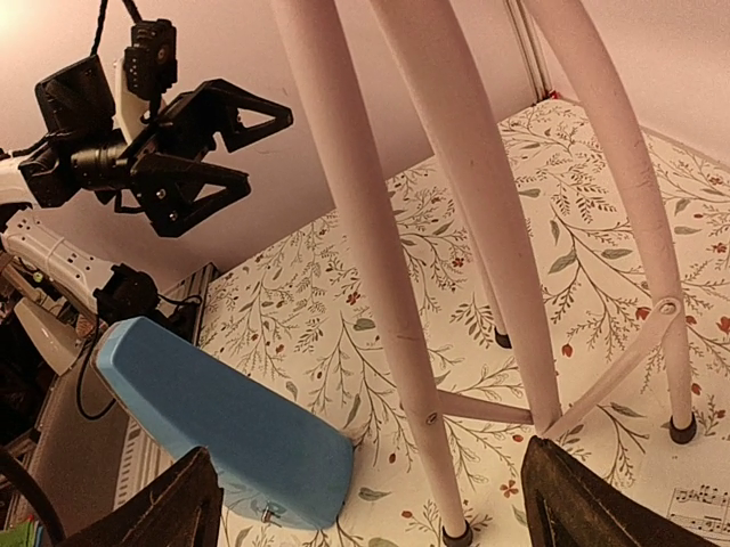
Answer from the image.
Camera-to-pixel (322, 399) range, in m? Answer in JSON.
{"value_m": 0.360}
Camera-to-pixel (686, 101) range, in m? Answer in JSON.
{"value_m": 0.344}
Camera-to-pixel (66, 150) range, in m? Answer in JSON.
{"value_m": 0.276}
Camera-to-pixel (232, 533) range, in m? Answer in JSON.
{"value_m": 0.281}
Camera-to-pixel (441, 189) range, in m? Answer in JSON.
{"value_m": 0.532}
Camera-to-pixel (164, 324) range, in m? Answer in JSON.
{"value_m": 0.516}
